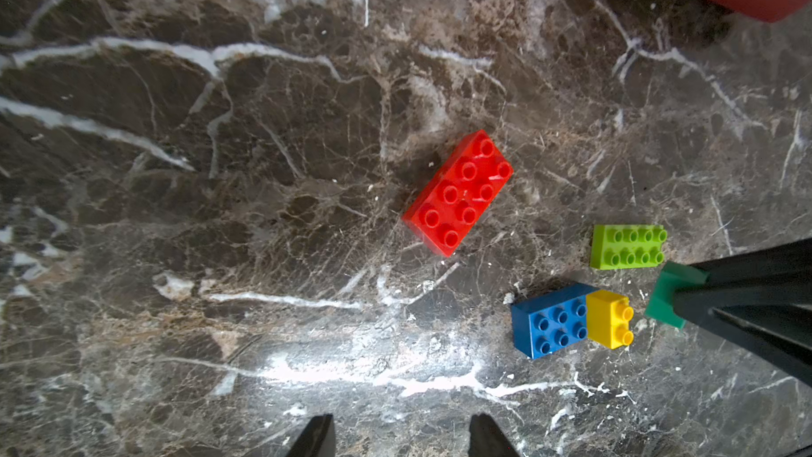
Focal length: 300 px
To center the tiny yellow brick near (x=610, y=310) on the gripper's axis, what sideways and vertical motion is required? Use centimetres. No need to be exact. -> Shift 14 centimetres right and 3 centimetres down.
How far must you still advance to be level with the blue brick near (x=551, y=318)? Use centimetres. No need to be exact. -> I'd say 10 centimetres.
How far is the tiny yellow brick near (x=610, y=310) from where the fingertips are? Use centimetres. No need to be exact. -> Estimated at 17 centimetres.
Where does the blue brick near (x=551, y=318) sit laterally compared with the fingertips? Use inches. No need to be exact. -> 4 inches right, more or less.
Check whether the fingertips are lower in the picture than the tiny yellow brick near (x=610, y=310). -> Yes.
